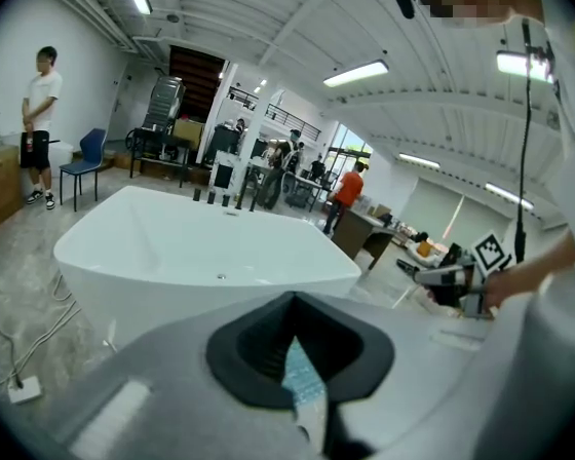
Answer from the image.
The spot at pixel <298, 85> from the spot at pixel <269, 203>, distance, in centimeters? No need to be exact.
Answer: 282
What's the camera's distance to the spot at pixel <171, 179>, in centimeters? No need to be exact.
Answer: 259
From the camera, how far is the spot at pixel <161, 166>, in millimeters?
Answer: 2380
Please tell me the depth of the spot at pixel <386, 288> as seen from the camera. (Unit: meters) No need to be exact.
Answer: 2.02
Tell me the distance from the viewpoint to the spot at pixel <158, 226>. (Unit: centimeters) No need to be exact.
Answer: 84
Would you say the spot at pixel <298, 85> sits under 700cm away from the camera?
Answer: Yes.
